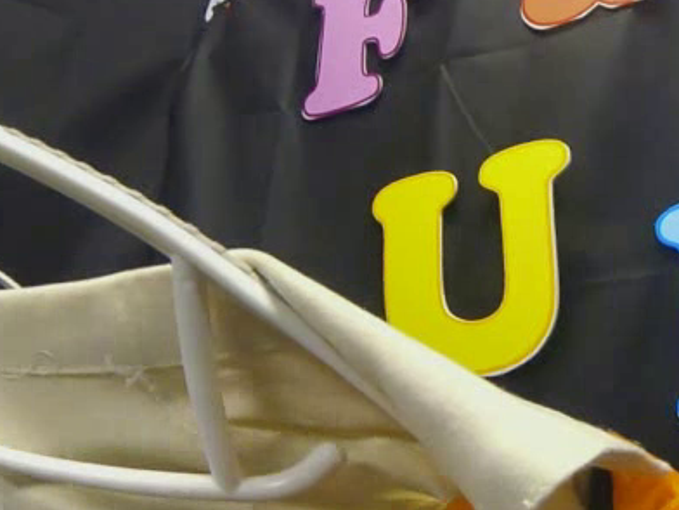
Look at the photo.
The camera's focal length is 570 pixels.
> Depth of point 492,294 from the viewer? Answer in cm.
About 64.0cm.
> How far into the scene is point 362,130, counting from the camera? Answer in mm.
The camera is 840mm from point 362,130.
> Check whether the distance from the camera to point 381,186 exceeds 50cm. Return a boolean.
True
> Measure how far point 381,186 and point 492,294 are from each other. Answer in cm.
Just about 25.0cm.
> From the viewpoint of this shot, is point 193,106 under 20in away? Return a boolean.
False
